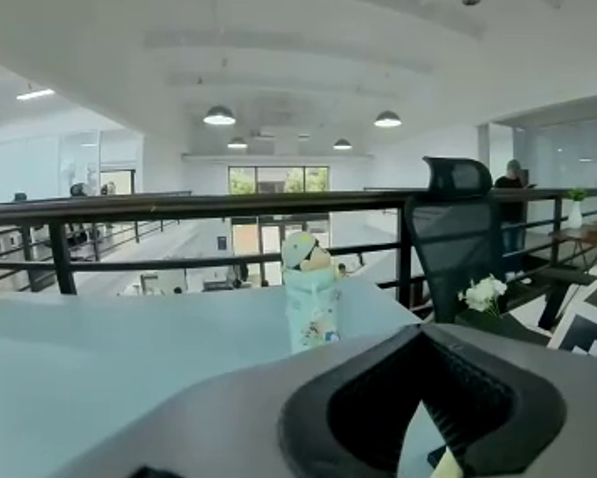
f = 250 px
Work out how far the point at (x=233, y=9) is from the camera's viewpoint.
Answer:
2.87 m from the camera.
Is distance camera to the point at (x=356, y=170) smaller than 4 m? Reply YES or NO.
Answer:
NO
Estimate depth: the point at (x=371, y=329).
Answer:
0.51 m or so.
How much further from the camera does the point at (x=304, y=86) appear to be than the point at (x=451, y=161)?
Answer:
Around 4.06 m deeper.
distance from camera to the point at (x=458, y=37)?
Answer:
The point at (x=458, y=37) sits about 2.86 m away.
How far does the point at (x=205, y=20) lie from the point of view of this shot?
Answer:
Approximately 3.06 m.
